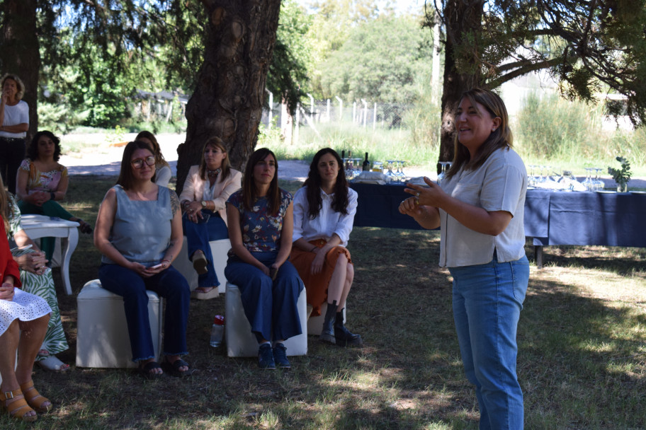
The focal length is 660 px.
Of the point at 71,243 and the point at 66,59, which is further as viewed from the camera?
the point at 66,59

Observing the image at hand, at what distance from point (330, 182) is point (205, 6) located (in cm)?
262

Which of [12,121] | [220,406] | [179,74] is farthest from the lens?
[179,74]

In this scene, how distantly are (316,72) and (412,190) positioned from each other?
4075 cm

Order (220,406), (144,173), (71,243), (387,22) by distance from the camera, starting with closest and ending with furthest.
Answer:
(220,406), (144,173), (71,243), (387,22)

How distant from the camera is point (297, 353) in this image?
4207mm

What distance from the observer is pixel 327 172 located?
4.74 meters

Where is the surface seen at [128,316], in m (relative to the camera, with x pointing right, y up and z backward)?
(-1.11, -0.58, -3.77)

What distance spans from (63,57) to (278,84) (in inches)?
137

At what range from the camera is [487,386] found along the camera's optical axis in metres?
2.34

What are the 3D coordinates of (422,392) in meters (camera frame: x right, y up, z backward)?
(0.55, -0.98, -3.63)

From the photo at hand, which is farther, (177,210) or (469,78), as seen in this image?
(469,78)

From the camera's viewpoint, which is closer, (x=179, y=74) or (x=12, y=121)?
(x=12, y=121)

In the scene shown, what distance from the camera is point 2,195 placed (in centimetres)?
337

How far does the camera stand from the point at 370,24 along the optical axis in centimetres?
4375

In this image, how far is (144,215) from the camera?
4031 mm

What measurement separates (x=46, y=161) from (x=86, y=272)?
3.69ft

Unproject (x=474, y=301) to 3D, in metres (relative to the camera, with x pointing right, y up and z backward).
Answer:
(0.53, -0.31, -2.32)

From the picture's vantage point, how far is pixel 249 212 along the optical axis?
442 centimetres

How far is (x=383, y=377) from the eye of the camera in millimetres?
3848

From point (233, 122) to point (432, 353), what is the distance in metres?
3.13

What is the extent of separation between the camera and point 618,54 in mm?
4234

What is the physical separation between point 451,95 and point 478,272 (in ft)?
21.3
